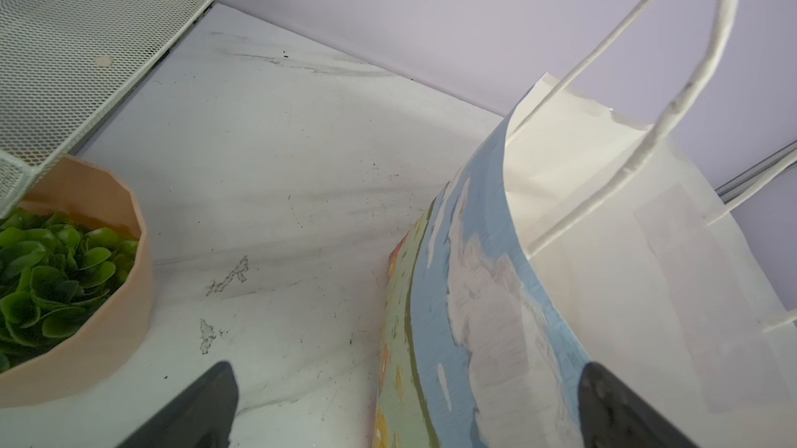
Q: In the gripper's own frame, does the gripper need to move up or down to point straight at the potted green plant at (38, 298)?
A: It's down in the gripper's frame.
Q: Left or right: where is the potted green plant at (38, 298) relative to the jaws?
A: The potted green plant at (38, 298)? left.
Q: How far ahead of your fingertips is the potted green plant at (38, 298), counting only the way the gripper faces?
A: Roughly 7.4 centimetres ahead of the tips.
